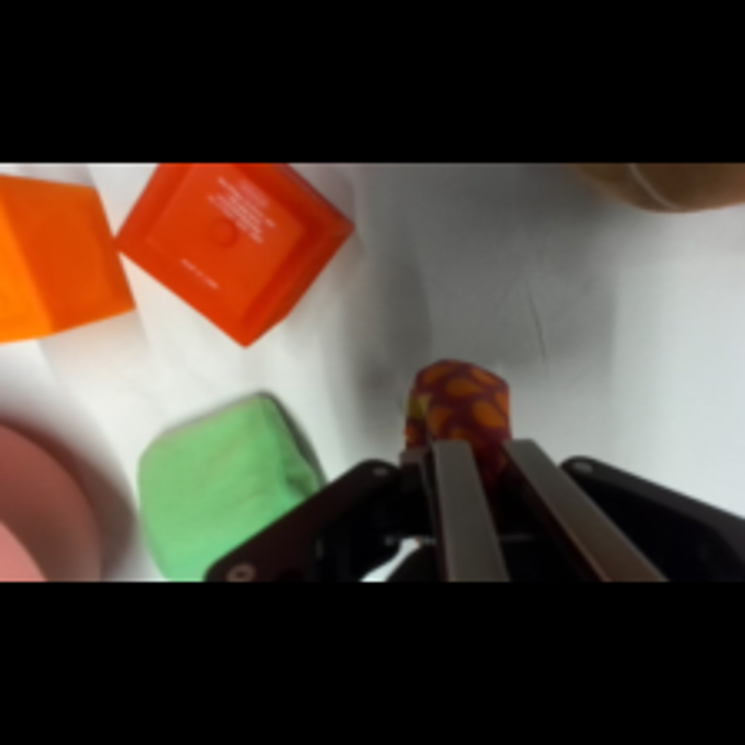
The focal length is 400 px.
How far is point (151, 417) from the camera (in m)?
0.207
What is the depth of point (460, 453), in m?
0.106
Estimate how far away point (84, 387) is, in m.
0.204
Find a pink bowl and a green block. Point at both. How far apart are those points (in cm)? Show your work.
Pink bowl: at (44, 513), depth ≈ 18.0 cm
Green block: at (207, 487), depth ≈ 18.1 cm
Gap in the image plane ≈ 7.3 cm
Depth gap = 18.1 - 18.0 = 0.1 cm
Distance = sqrt(gap in the image plane^2 + depth gap^2) = sqrt(7.3^2 + 0.1^2) = 7.3 cm
